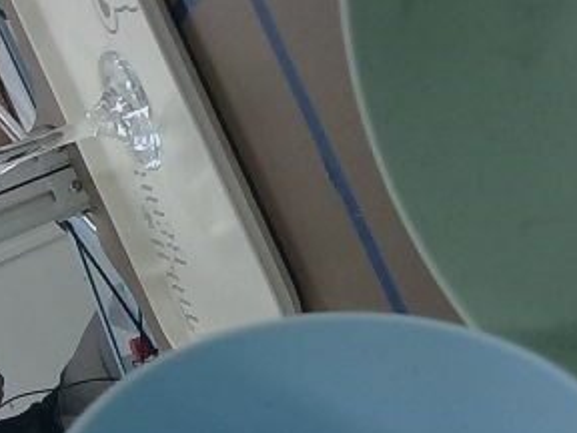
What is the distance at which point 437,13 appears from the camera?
7.19 inches

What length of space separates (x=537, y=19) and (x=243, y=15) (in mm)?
186

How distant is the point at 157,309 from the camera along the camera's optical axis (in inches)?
24.09

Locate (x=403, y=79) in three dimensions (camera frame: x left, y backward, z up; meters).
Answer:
(-0.023, -0.188, 0.028)

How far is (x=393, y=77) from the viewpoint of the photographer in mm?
187

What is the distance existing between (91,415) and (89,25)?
40.7 cm

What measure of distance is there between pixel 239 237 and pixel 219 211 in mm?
20

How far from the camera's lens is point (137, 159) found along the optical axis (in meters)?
0.545

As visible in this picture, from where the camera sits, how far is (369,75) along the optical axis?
0.187 meters

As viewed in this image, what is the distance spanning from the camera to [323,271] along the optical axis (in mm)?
389

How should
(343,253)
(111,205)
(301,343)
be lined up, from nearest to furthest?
(301,343), (343,253), (111,205)

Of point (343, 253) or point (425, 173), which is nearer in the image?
point (425, 173)

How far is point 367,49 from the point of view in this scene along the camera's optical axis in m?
0.185

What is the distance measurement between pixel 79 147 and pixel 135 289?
0.137 meters

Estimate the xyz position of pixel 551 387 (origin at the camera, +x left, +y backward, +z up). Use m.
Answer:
(-0.043, -0.154, -0.028)

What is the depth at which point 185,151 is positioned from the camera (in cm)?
47.2

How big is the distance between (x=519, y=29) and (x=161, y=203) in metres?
0.380

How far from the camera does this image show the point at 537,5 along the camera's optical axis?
0.184 meters

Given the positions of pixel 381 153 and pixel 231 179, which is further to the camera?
pixel 231 179

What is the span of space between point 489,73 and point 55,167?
21.20 inches

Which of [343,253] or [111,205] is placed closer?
[343,253]

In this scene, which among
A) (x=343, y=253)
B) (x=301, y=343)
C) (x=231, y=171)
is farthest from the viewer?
(x=231, y=171)

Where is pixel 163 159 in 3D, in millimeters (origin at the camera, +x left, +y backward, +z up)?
(68, -507, 31)
